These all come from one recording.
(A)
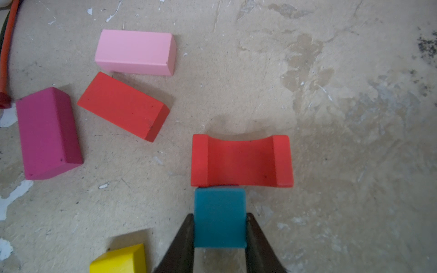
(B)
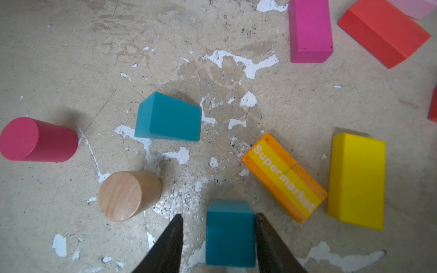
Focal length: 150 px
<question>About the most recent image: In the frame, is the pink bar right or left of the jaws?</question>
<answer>right</answer>
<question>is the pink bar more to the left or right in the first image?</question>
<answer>left</answer>
